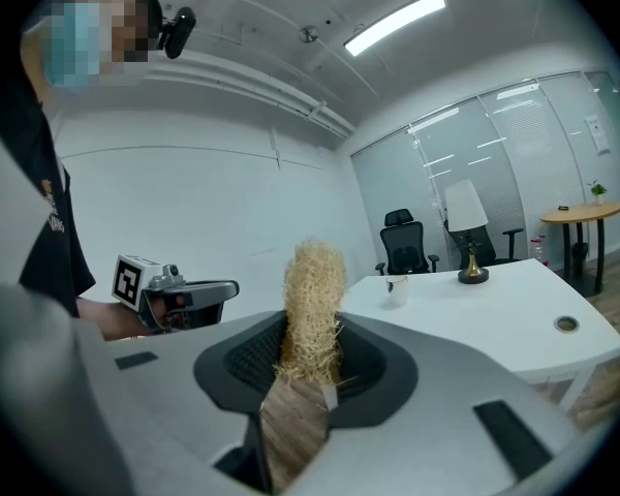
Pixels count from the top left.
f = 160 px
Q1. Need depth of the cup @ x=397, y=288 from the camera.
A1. About 1.7 feet

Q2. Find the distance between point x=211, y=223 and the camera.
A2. About 4.0 feet

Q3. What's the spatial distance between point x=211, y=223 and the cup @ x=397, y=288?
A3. About 4.7 feet

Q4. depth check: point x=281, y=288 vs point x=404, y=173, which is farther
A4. Point x=404, y=173

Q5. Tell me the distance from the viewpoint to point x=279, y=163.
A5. About 5.8 feet

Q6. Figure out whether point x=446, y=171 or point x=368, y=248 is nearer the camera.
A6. Point x=446, y=171

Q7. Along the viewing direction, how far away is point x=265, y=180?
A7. About 5.3 feet

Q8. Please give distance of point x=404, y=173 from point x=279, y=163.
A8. About 5.8 feet

